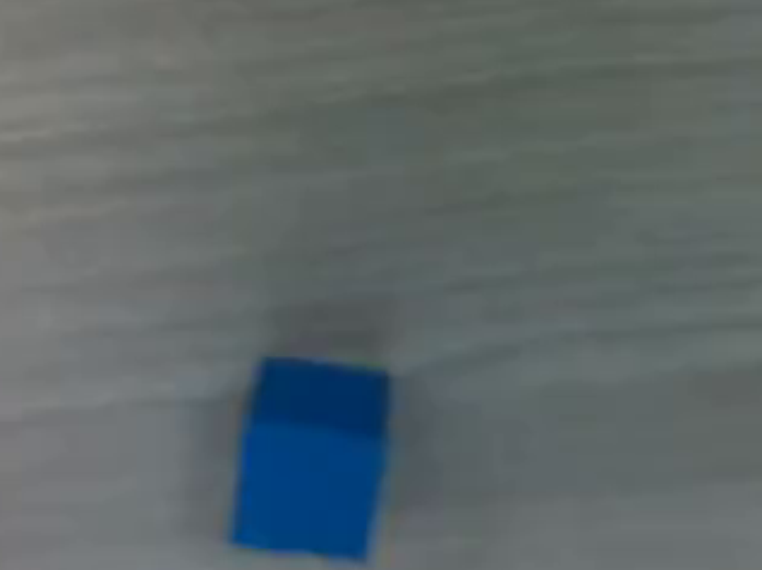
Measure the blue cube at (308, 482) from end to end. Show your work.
True span ≈ 3.5 cm
Edge pixels: (299, 552), (326, 364)
Apparent span = √((326 − 299)² + (552 − 364)²) = 190 px
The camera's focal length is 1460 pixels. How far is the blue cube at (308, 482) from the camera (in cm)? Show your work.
Distance = focal length × true span / apparent span = 1460 × 3.5 / 190 = 26.9 cm
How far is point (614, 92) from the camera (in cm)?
26.9
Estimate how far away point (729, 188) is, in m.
0.274
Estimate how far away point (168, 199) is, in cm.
27.2
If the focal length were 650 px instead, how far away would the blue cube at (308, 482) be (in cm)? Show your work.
Distance = focal length × true span / apparent span = 650 × 3.5 / 190 = 12.0 cm
